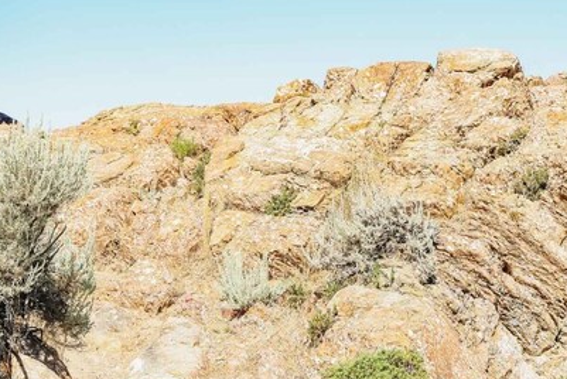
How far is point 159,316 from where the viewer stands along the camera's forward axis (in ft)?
34.1

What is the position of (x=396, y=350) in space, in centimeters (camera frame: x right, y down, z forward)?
(124, 173, 830)

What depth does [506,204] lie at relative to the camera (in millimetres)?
9891

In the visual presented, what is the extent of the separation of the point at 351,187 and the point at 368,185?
17.6 inches

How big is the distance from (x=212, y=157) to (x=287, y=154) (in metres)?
1.50

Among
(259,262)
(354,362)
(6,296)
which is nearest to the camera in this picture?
(6,296)

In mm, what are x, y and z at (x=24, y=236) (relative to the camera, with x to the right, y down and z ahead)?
(-2433, 434, 7126)

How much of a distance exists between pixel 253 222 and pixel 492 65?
15.4 feet

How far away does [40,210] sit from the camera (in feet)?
23.6

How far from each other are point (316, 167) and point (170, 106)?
15.6 ft

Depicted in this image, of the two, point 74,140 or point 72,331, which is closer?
point 72,331

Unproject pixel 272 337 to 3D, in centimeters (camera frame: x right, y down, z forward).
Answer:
(-14, 183, 954)

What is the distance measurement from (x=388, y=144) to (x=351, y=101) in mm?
1604

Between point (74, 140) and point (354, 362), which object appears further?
point (74, 140)

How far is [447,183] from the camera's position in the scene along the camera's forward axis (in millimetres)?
10948

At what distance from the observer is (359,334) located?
8.72 meters

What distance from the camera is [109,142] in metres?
13.9

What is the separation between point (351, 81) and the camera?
13.6 m

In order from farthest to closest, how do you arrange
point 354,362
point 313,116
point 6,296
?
point 313,116 > point 354,362 > point 6,296

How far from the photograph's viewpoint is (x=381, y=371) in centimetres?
811

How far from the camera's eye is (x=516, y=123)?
11.2 m

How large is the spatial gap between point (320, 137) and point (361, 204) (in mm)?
2258

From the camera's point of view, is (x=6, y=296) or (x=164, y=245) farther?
(x=164, y=245)
